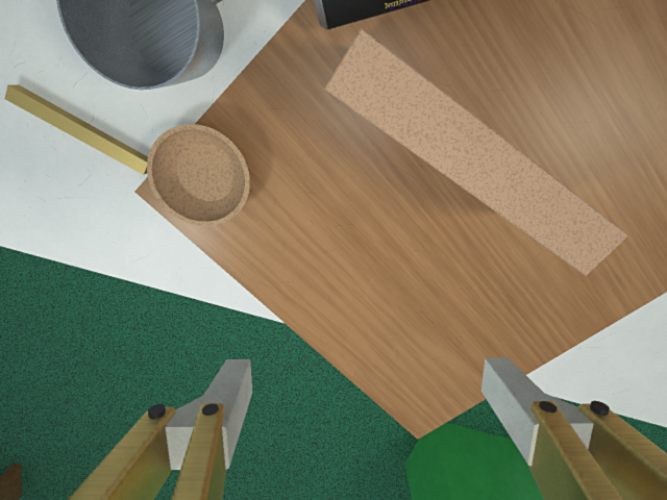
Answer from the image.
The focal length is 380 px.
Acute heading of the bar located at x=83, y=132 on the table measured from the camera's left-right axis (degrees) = 31
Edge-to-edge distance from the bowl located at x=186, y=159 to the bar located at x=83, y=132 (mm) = 9
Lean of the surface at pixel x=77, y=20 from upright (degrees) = 4
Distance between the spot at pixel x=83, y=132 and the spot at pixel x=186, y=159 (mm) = 82
